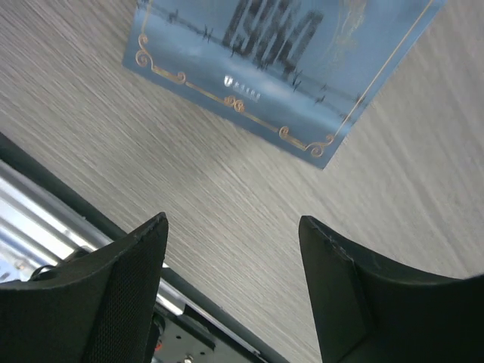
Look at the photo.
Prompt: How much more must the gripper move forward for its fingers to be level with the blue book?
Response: 3.2 in.

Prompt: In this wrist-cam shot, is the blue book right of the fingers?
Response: Yes.

